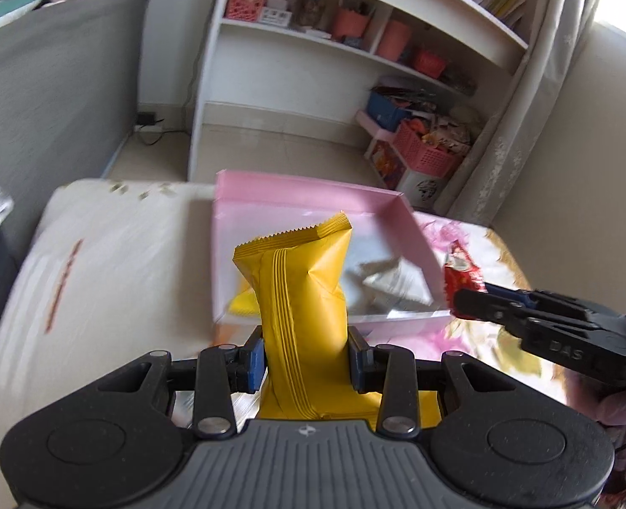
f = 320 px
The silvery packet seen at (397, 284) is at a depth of 11.8 inches.
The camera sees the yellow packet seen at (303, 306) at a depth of 5.4 inches.
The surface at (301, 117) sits 47.3 inches from the camera.
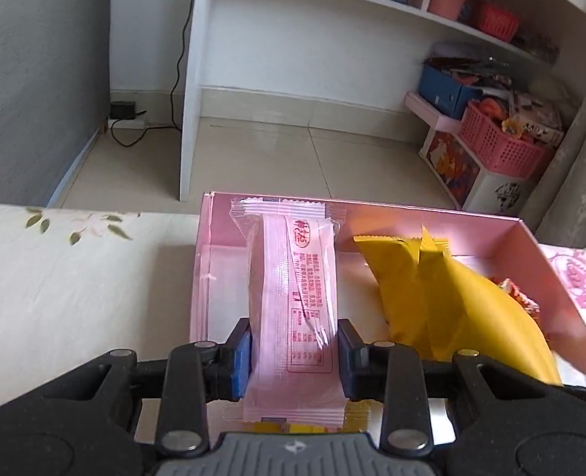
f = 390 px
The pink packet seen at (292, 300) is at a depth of 5.5 inches.
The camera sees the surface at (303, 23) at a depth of 36.7 inches.
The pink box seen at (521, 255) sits 10.9 inches from the camera.
